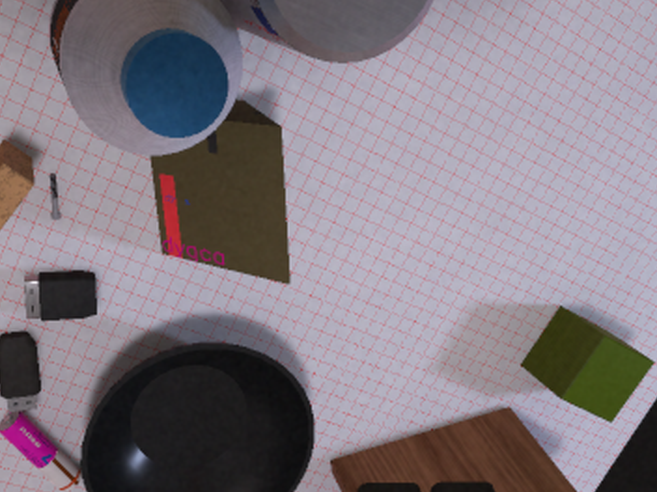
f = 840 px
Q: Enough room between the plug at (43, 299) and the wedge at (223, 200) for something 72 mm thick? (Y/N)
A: N
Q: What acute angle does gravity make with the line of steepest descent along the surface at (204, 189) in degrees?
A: Around 37°
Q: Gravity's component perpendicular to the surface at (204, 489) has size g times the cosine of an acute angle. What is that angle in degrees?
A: Around 44°
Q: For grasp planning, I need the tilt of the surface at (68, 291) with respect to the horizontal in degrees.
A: Around 1°
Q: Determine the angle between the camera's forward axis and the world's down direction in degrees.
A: Around 28°
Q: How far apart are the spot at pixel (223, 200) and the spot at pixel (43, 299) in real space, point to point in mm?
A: Around 97 mm
